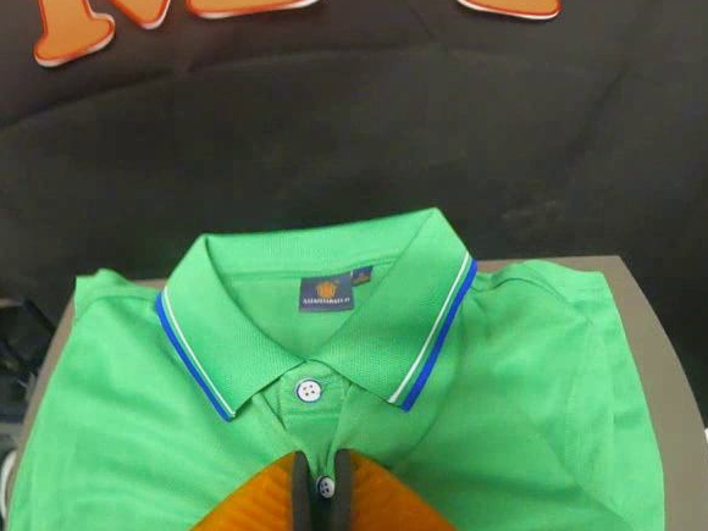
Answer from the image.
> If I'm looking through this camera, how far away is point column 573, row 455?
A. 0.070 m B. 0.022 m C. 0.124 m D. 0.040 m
C
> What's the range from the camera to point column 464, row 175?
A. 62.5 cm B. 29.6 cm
A
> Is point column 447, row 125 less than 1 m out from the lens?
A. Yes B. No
A
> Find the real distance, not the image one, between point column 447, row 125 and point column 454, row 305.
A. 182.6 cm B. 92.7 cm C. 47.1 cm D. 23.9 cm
C
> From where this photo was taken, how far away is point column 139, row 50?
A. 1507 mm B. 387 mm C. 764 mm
B
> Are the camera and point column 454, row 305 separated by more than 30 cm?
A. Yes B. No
B
